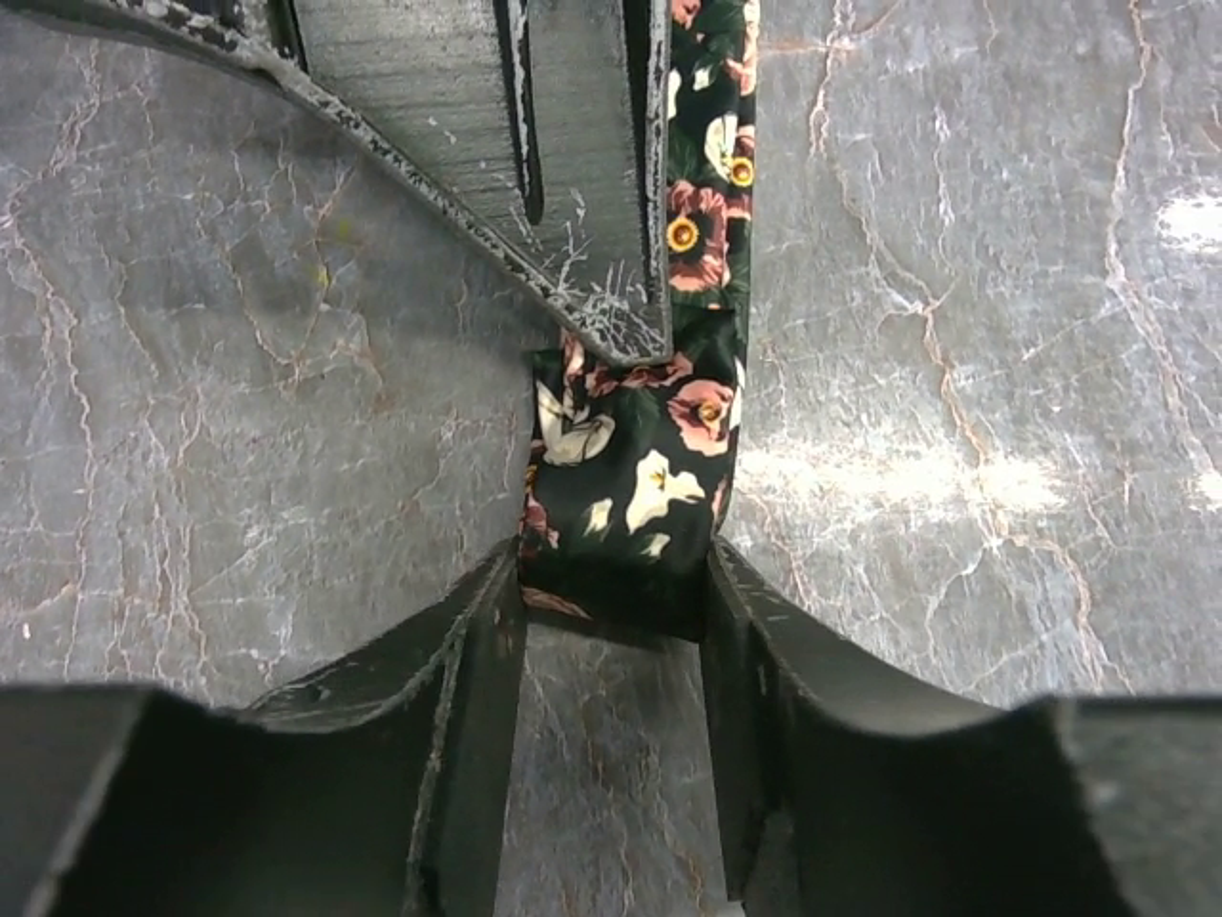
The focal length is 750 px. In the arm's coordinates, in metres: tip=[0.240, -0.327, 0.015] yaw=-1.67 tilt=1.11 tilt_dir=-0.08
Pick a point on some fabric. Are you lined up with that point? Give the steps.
Fabric: pixel (631, 472)
Going straight down, the gripper lands at: (613, 554)
Error right in the image ≈ 0.004 m
Error up in the image ≈ 0.014 m
Image right, in the arm's axes = (cos(yaw), sin(yaw)) = (cos(-1.67), sin(-1.67)) = (-0.099, -0.995)
Image up, in the arm's axes = (-sin(yaw), cos(yaw)) = (0.995, -0.099)
Move = error right × image right + error up × image up = 0.004 × (-0.099, -0.995) + 0.014 × (0.995, -0.099) = (0.014, -0.005) m
New position = tip + move = (0.240, -0.327) + (0.014, -0.005) = (0.254, -0.332) m
Length of the move = √(0.014² + (-0.005)²) = 0.015 m
Lined up (within 0.02 m)? 0.015 < 0.02, so yes
